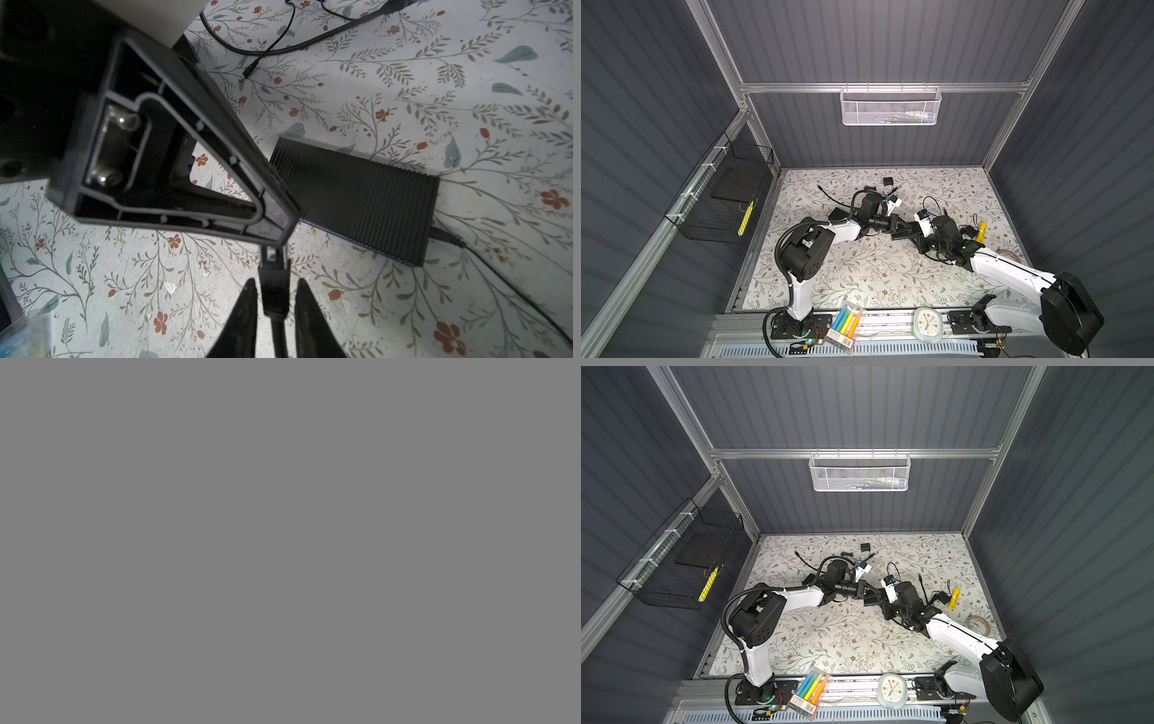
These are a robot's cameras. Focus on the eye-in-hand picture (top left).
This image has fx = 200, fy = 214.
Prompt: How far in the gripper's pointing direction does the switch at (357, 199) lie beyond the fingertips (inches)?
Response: about 3.1 inches

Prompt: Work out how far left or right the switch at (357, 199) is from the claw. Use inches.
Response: 2.7 inches right

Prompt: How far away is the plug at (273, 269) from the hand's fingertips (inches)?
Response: about 0.8 inches

